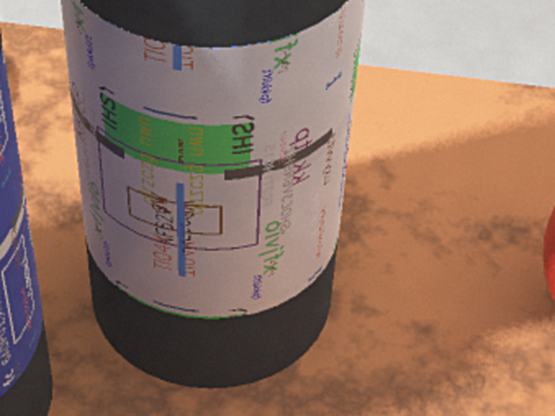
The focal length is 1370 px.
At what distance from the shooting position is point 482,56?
73.99 inches

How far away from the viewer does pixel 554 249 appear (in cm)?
46.7

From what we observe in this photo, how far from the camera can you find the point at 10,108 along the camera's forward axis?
0.371 m

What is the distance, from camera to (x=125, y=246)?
42.9cm
